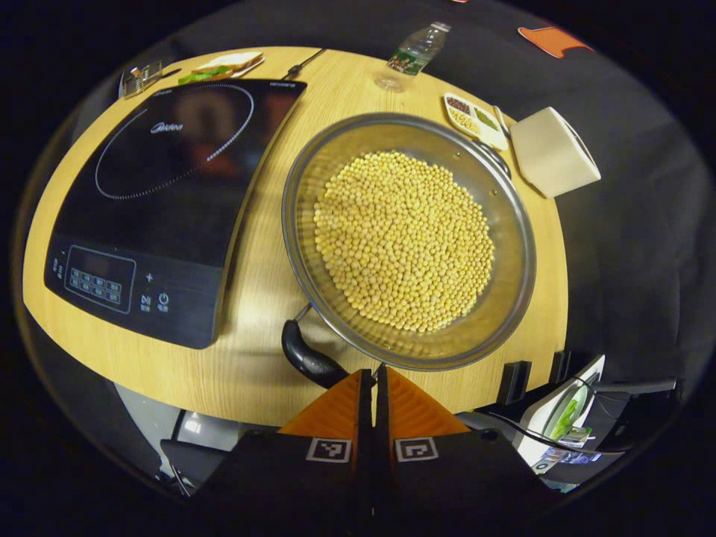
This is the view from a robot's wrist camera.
(1) Which of the point at (443, 118) or the point at (457, 277) is the shorter distance from the camera?
Solution: It's the point at (457, 277).
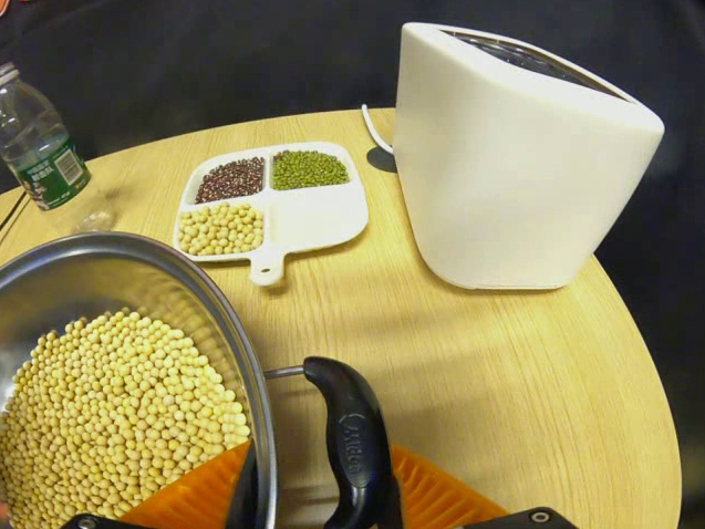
(2) Which of the point at (105, 381) or the point at (344, 89) is the shorter distance from the camera?
Solution: It's the point at (105, 381).
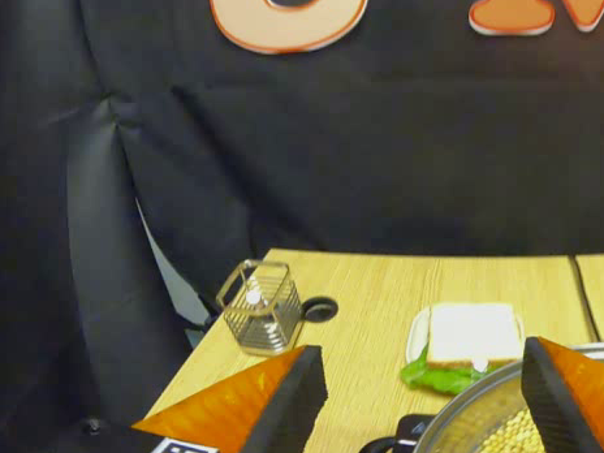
(3) Which of the point at (223, 238) or the point at (428, 267) is the shorter distance from the camera?
Solution: It's the point at (428, 267).
